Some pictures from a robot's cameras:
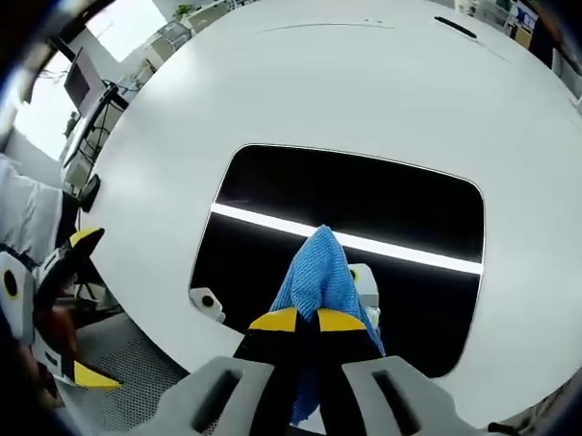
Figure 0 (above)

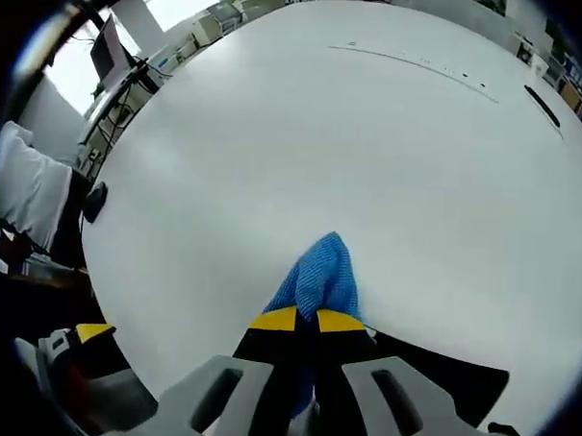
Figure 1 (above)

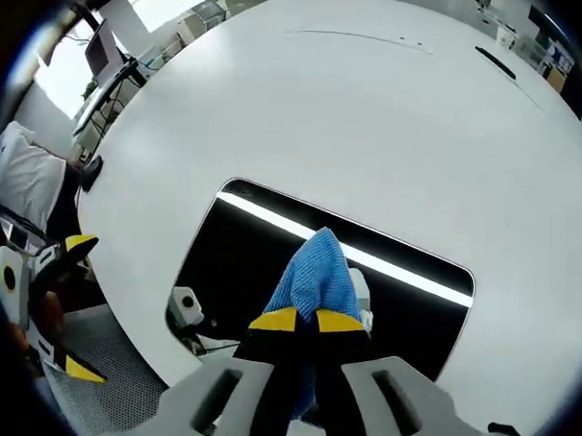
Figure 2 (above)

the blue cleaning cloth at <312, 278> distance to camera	101 mm.
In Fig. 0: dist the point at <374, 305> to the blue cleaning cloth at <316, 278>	51 mm.
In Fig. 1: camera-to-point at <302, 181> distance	172 mm.
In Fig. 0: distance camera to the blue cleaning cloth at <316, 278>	101 mm.
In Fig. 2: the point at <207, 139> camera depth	208 mm.
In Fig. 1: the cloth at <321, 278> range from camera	102 mm.
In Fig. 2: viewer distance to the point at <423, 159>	145 mm.
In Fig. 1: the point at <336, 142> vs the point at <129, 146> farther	The point at <129, 146>.
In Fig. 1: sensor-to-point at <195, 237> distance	181 mm.
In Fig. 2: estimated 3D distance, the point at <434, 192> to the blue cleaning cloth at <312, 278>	123 mm.
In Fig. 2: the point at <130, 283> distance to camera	176 mm.
